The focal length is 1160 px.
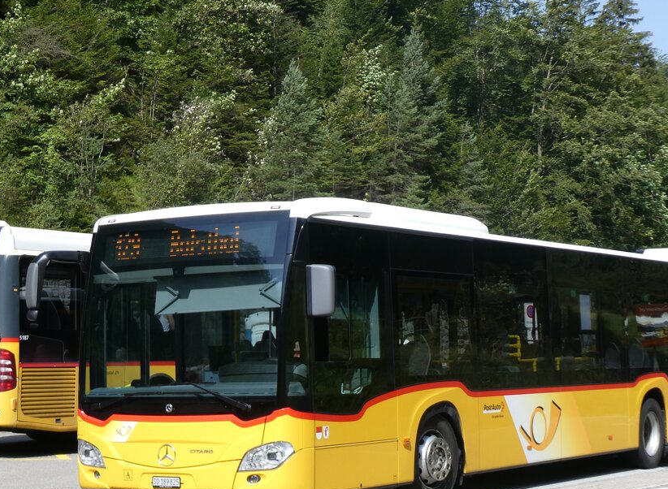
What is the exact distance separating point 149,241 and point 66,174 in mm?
31405

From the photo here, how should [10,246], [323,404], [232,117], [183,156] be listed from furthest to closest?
[232,117] > [183,156] > [10,246] > [323,404]

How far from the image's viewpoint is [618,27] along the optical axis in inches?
2944

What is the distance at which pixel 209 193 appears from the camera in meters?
42.9

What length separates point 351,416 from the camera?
34.9 ft

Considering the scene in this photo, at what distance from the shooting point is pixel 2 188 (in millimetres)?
31567

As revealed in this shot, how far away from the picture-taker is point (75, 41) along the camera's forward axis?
5053 cm

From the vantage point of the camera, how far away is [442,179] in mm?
62335

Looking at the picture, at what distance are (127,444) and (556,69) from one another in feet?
202

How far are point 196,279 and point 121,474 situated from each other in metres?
1.95

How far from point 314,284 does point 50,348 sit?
7919 mm

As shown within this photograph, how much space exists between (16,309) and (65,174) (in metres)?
25.7

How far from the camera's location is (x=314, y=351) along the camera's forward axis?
10304mm

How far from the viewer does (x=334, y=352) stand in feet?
34.6

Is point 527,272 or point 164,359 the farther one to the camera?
point 527,272

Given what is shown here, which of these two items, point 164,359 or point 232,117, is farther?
point 232,117

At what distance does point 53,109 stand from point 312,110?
14297mm

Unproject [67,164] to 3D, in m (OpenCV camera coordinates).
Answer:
(-9.34, -2.81, 40.84)

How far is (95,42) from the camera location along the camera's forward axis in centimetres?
5147

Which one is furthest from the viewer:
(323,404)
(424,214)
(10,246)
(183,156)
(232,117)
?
(232,117)

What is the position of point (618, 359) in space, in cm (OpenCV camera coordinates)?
(380, 153, 1551)

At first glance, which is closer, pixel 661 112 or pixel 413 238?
pixel 413 238

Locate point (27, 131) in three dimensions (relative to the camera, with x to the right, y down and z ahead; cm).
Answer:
(-1154, -426, 4378)
